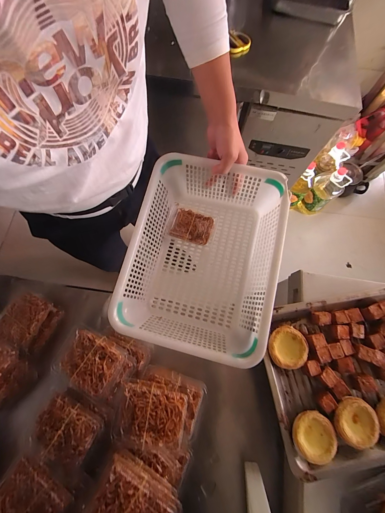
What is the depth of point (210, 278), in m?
0.408
